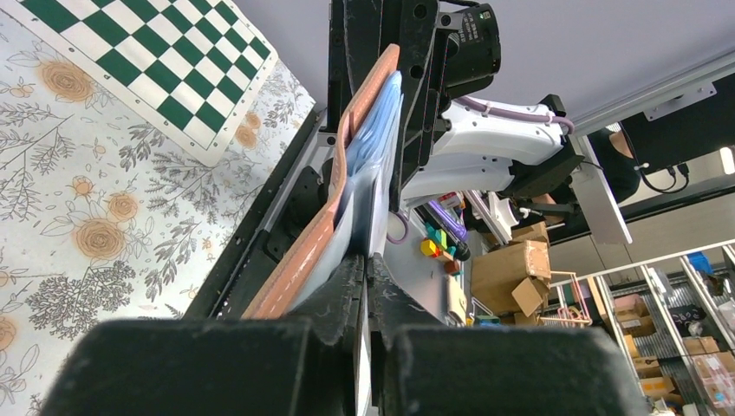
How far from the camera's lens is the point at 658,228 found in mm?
3960

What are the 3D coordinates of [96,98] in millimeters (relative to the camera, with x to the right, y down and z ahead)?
(-294, -122, 397)

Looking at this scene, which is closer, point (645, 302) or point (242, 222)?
point (242, 222)

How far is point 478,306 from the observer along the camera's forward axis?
3359 mm

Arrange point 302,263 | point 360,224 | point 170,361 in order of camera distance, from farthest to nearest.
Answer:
1. point 360,224
2. point 302,263
3. point 170,361

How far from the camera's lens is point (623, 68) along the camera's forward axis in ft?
2.151

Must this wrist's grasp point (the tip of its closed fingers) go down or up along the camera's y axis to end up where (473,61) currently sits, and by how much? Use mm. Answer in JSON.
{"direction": "up", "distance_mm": 136}

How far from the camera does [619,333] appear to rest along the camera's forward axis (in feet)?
11.386

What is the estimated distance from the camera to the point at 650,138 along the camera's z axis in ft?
2.580

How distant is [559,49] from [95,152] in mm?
712

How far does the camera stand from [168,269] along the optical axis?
0.394 m

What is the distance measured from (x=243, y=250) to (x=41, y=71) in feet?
0.904

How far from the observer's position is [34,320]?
0.293 meters

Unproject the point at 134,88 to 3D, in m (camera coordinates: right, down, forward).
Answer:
(-0.279, -0.146, 0.438)

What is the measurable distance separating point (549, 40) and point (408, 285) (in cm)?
52.8

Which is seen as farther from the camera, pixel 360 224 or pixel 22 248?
pixel 22 248

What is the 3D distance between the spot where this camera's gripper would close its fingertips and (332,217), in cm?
2.9

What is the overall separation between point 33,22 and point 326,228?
1.494 feet

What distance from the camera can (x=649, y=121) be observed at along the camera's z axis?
78.4 cm

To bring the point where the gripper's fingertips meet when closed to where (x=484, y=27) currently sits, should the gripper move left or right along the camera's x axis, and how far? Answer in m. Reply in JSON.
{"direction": "right", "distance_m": 0.090}

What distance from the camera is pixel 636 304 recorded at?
3.642 m

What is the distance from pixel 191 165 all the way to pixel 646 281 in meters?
4.493

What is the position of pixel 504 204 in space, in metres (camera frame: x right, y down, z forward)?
(0.534, -0.031, 1.465)

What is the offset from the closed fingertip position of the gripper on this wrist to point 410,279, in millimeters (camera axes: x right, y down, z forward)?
(90, 125, 648)

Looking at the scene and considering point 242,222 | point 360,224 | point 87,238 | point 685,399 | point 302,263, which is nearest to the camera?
point 302,263

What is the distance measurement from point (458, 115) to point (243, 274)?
1.042 ft

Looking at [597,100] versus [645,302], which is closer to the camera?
[597,100]
